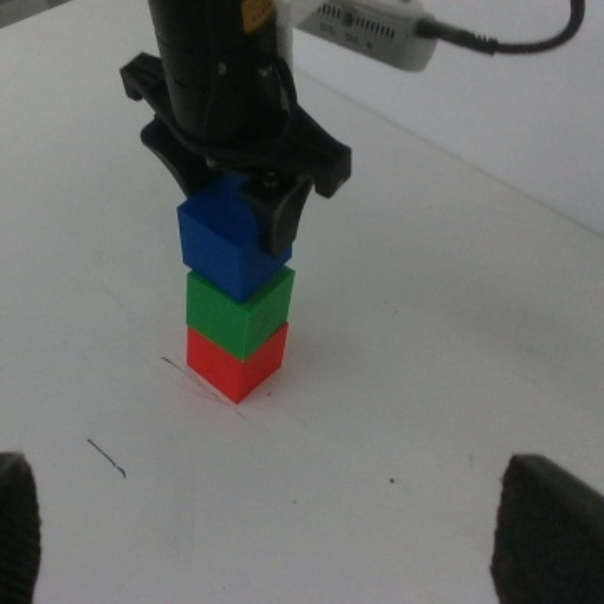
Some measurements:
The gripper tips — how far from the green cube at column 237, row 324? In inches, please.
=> 14
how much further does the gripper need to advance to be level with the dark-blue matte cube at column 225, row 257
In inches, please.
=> 12
